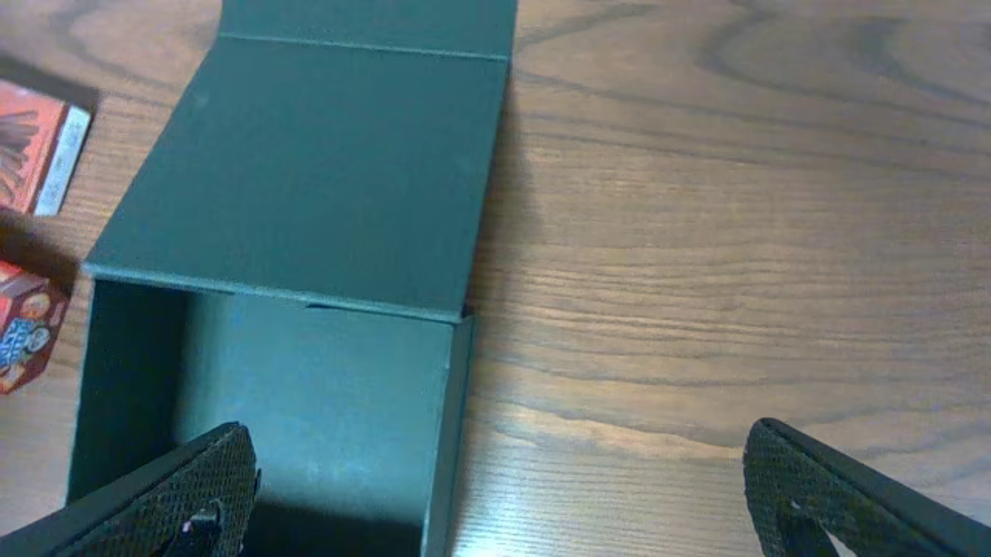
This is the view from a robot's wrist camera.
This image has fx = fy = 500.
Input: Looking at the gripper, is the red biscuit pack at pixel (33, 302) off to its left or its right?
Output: Left
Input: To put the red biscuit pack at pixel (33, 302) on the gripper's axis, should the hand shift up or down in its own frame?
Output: Down
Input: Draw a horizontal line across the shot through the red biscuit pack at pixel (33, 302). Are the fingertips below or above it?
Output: Below
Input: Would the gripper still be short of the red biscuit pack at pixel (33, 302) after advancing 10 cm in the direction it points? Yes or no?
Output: Yes
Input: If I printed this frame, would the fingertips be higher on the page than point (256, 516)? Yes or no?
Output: Yes
